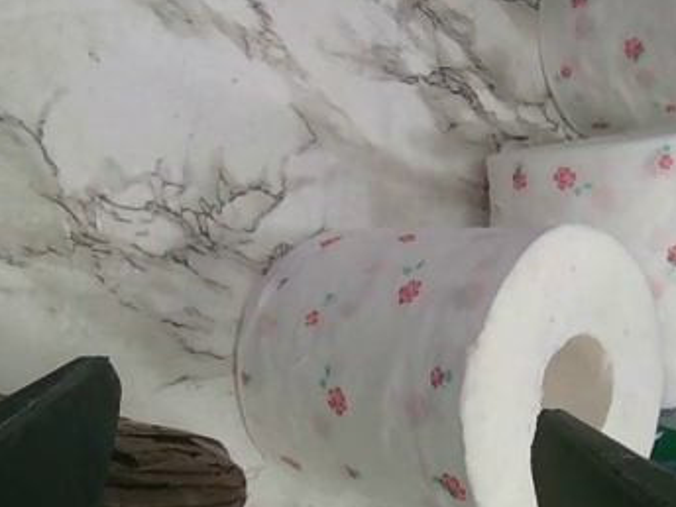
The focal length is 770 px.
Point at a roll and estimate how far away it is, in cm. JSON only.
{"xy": [403, 360], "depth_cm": 22.8}
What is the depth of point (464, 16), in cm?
36.3
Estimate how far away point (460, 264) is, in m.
0.232
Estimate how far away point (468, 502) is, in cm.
22.0
